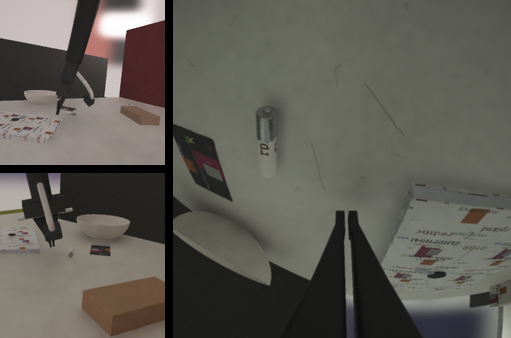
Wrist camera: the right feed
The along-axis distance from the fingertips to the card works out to 0.033 m.
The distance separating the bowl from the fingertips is 0.146 m.
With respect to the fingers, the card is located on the left.
